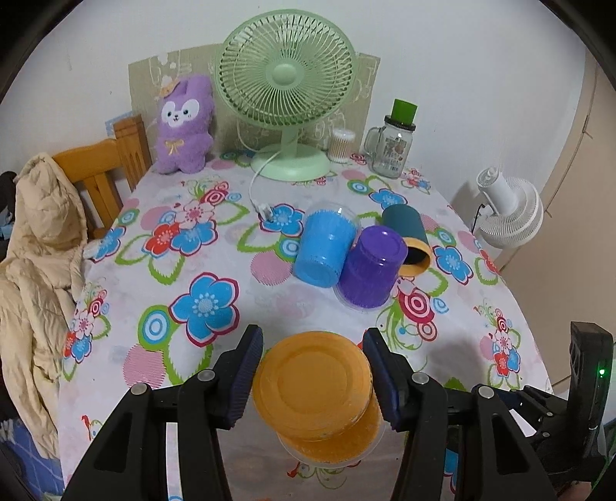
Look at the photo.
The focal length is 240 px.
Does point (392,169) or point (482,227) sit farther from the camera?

Point (482,227), it's more distant.

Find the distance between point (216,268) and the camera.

28.5 centimeters.

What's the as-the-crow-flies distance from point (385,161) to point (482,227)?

I'd say 46.9 centimeters.

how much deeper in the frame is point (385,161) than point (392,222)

About 16.0 centimeters.

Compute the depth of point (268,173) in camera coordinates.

43.4 centimeters or so.

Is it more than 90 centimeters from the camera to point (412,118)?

No

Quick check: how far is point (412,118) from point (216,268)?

The distance is about 48.0 centimeters.

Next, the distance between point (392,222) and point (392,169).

Somewhere around 24.1 centimeters.

